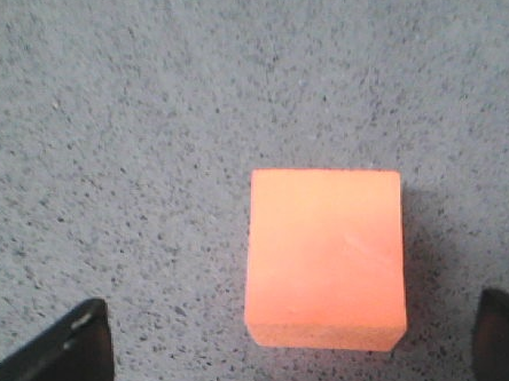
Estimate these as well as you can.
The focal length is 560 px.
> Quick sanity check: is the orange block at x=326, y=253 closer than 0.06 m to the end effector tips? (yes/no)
No.
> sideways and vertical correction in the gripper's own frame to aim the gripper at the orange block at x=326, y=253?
Right 0.010 m and down 0.028 m.
